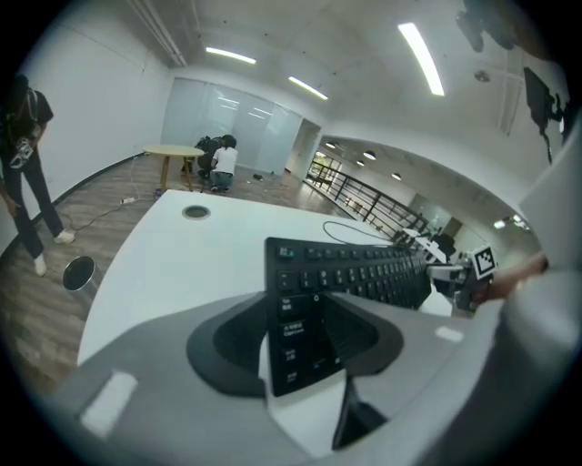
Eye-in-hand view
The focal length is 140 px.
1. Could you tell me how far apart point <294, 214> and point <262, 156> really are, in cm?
443.8
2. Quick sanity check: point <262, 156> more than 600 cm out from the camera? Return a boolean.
False
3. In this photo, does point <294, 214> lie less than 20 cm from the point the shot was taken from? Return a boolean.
False
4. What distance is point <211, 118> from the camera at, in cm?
285.3
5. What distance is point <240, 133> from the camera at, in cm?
342.2
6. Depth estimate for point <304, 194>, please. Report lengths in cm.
367.5
